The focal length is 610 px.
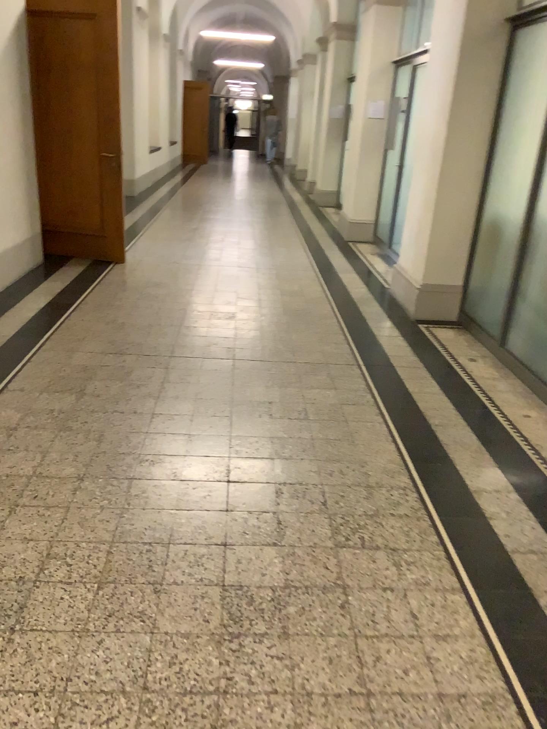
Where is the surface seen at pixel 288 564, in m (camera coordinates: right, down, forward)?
(0.05, 0.70, 2.11)

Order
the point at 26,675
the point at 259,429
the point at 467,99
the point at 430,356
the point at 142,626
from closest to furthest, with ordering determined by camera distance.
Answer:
the point at 26,675 → the point at 142,626 → the point at 259,429 → the point at 430,356 → the point at 467,99

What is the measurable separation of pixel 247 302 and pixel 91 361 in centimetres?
167

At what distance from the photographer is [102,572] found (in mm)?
2004

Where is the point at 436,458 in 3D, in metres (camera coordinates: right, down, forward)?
(0.75, 0.45, 2.84)

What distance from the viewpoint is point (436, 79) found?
15.1 feet

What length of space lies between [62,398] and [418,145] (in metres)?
3.49

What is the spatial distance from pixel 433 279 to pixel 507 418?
185cm

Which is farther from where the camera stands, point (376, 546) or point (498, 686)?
point (376, 546)

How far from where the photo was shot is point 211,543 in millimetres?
2180

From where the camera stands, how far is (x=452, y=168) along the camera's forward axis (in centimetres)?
455

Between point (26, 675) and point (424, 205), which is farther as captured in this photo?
point (424, 205)

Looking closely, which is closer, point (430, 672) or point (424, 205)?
point (430, 672)

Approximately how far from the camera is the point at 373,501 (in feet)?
8.18

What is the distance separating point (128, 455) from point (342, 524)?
1.00 metres

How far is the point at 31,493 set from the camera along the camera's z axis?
2.39m

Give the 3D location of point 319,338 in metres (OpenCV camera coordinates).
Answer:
(0.31, -0.17, 4.28)

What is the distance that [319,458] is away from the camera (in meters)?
2.78

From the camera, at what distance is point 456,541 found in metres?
2.28

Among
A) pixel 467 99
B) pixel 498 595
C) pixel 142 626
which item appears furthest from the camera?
pixel 467 99

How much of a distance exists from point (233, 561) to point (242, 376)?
1.61m

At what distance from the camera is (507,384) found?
3729 millimetres

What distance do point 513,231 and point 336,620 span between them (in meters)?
3.04
